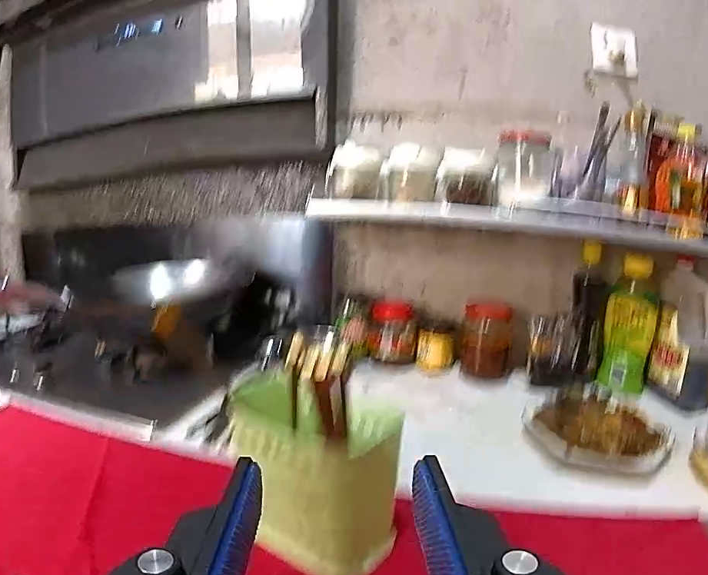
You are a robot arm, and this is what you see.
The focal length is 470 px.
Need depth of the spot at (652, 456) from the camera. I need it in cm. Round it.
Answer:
48 centimeters from the camera.
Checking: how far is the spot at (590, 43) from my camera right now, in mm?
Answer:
The spot at (590, 43) sits about 709 millimeters away.
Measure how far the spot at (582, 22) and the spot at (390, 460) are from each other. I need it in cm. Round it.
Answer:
Around 82 centimeters, point to point.
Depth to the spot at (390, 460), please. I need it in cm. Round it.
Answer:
Looks like 36 centimeters.
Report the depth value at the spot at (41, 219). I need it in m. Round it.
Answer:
Close to 1.09 meters.
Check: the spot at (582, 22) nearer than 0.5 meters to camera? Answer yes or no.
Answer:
no
